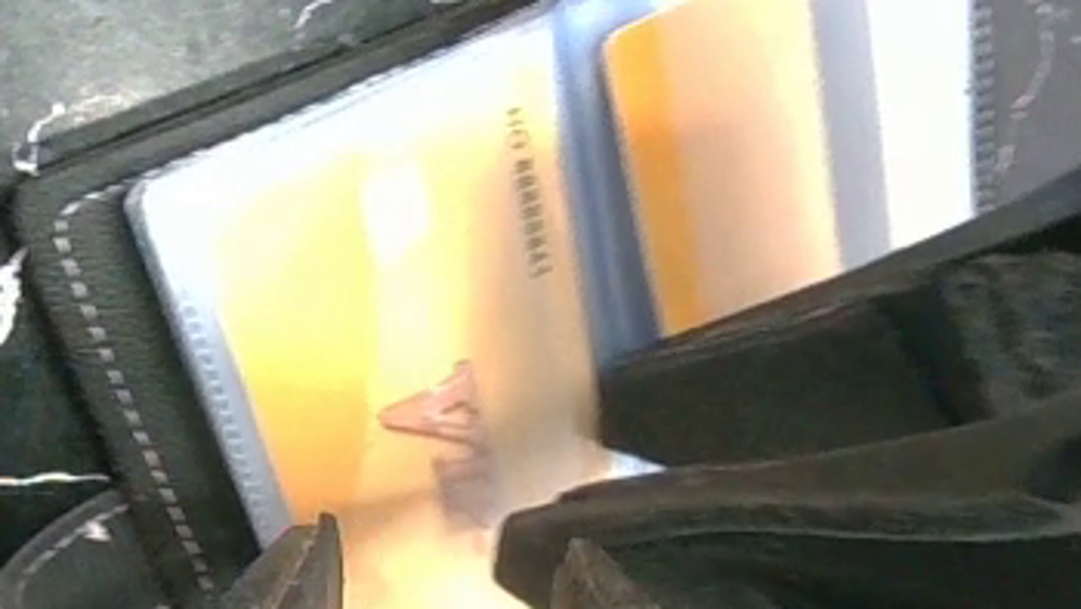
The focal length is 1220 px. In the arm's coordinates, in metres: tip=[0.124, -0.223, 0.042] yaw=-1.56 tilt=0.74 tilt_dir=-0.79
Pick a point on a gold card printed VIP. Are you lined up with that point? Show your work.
Gold card printed VIP: pixel (399, 285)
Where the gripper would land if lowered vertically: (348, 491)
Gap right in the picture ≈ 0.008 m
Gap up in the picture ≈ 0.029 m
Picture right, in the arm's axes = (cos(yaw), sin(yaw)) = (cos(-1.56), sin(-1.56)) = (0.011, -1.000)
Picture up, in the arm's axes = (-sin(yaw), cos(yaw)) = (1.000, 0.011)
Move = gap right × picture right + gap up × picture up = 0.008 × (0.011, -1.000) + 0.029 × (1.000, 0.011) = (0.029, -0.008) m
Goal = tip + move = (0.124, -0.223) + (0.029, -0.008) = (0.153, -0.231) m
Length of the move = √(0.029² + (-0.008)²) = 0.030 m
Lined up (within 0.02 m)? 0.030 ≥ 0.02, so no
